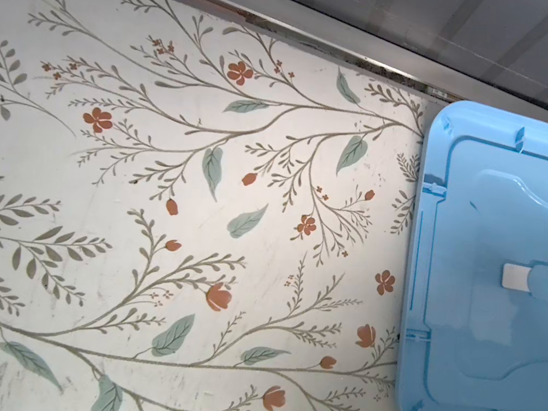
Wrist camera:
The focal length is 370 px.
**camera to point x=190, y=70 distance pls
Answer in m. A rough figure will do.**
0.28 m.

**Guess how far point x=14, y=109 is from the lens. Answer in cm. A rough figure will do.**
27 cm.

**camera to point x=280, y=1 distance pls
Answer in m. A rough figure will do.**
0.31 m.

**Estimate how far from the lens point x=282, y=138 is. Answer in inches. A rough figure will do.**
11 in.

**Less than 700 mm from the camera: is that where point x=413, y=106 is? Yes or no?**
Yes.

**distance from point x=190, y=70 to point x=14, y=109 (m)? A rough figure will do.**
0.10 m.

